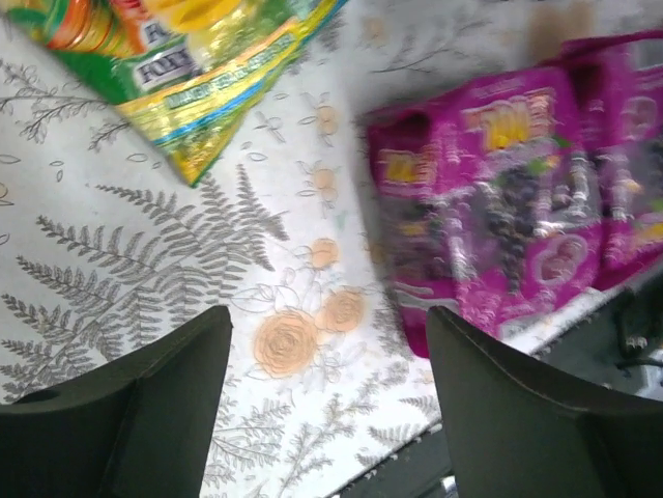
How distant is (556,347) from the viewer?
0.38 metres

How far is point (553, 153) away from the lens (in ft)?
0.89

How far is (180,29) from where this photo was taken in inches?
7.60

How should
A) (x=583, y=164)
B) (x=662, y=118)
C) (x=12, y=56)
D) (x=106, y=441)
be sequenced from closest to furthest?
1. (x=106, y=441)
2. (x=12, y=56)
3. (x=583, y=164)
4. (x=662, y=118)

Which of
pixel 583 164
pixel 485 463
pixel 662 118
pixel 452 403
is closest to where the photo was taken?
pixel 485 463

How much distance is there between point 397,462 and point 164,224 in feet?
0.75

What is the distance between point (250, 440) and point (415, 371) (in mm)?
122

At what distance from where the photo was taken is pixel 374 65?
0.27m

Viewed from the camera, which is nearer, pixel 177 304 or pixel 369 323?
pixel 177 304

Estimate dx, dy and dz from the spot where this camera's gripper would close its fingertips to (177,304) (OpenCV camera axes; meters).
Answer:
(-0.079, 0.008, 0.082)

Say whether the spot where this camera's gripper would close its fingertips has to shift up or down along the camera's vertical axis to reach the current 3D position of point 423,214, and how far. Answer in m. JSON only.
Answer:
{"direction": "up", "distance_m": 0.039}

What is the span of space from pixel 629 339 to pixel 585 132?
24.3cm

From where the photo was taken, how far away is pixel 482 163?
24.3 cm

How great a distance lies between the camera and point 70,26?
0.18 metres

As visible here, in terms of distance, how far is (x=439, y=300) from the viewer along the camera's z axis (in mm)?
252

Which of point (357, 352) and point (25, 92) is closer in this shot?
point (25, 92)

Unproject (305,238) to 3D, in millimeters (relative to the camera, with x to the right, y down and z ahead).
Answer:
(-15, -6, 260)

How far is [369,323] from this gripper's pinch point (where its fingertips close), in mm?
144

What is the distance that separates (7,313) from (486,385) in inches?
8.13

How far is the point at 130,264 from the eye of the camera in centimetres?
21.9

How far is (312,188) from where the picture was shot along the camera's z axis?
258mm

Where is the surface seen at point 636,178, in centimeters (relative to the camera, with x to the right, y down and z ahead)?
(20.6, -4.7, 29.6)

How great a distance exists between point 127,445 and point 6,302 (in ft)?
0.55

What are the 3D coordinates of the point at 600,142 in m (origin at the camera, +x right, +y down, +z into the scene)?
(0.174, -0.069, 0.284)

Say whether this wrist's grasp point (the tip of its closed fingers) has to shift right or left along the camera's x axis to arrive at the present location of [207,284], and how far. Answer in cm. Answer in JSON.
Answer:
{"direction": "left", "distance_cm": 6.5}

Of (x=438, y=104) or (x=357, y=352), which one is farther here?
(x=357, y=352)

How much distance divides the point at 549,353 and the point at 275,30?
33.2cm
